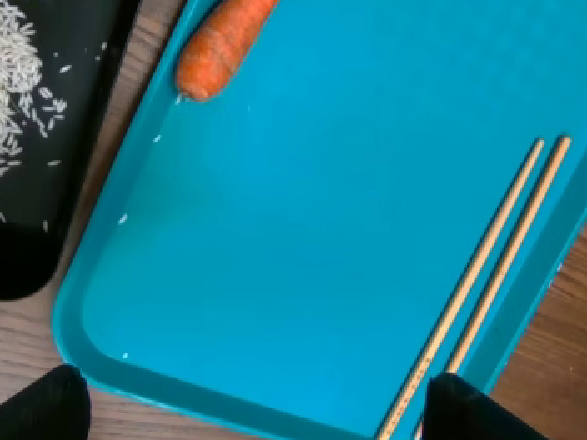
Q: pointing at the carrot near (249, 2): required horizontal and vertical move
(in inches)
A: 0.2 inches left; 1.7 inches up
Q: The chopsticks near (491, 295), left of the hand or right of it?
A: right
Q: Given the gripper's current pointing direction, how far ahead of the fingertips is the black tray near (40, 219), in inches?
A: 7.6 inches
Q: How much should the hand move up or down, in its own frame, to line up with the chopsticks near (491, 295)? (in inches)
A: 6.2 inches down
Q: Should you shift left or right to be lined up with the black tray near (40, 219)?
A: left
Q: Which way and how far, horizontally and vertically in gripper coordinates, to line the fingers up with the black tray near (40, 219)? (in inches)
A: 4.7 inches left; 2.6 inches down
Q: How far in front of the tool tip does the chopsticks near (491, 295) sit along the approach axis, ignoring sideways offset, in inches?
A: 9.7 inches
